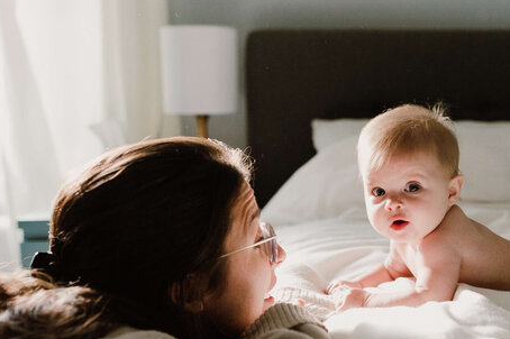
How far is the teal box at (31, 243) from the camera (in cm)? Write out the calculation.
Endpoints: (25, 220), (28, 267)
Actual size ≈ 15.4 cm
Apparent size = √((28 - 25)² + (267 - 220)²) = 47 px
Focal length ≈ 730 px
Distance from the camera = focal length · actual size / apparent size = 730 · 15.4 / 47 = 239.2 cm
